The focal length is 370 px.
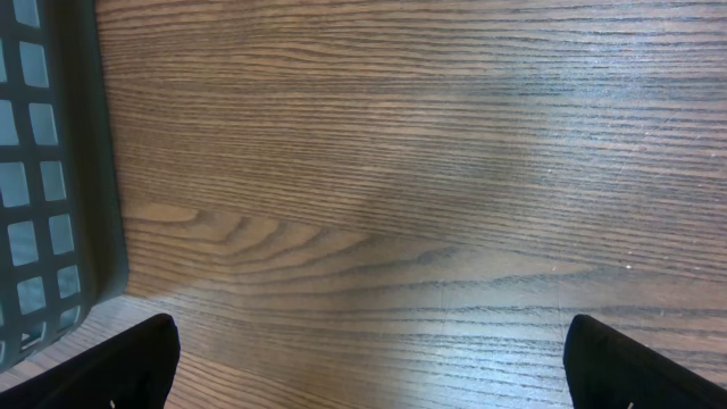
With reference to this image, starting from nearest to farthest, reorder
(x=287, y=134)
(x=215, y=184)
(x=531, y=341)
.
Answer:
(x=531, y=341)
(x=287, y=134)
(x=215, y=184)

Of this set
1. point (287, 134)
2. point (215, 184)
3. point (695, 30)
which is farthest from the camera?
point (215, 184)

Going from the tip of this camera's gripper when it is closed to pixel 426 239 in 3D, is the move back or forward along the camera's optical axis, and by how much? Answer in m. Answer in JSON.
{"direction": "forward", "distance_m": 0.118}

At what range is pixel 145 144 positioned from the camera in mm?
278

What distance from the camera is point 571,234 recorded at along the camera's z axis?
18.7 cm

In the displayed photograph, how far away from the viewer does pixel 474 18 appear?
0.187 m

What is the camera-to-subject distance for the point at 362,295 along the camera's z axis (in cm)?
23.3

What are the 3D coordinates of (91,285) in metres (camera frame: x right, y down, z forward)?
(-0.204, 0.060, 0.273)

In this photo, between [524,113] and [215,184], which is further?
[215,184]

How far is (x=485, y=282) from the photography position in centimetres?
20.6

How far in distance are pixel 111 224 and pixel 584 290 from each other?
1.087ft

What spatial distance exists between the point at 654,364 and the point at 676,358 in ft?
0.522

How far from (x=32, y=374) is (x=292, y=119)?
1.332 feet

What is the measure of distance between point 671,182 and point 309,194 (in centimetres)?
18.9

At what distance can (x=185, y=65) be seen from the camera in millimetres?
254

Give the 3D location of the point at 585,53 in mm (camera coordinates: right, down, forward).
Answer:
(105, -72, 173)

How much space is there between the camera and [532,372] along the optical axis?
0.204 meters

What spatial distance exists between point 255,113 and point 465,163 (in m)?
0.137

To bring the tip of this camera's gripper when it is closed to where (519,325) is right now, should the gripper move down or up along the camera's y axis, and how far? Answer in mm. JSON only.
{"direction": "down", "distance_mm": 32}

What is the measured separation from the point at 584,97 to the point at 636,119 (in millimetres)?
25

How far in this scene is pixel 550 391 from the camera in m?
0.202

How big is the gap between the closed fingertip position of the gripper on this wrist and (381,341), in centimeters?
14.9

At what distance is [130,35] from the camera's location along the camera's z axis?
0.876 ft

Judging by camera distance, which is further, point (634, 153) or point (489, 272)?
point (489, 272)

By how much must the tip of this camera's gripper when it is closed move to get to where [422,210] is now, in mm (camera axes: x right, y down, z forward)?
(34, -31, 116)

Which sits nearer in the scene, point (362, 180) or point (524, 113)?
point (524, 113)

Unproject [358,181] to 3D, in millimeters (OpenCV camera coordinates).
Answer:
(-4, -15, 222)
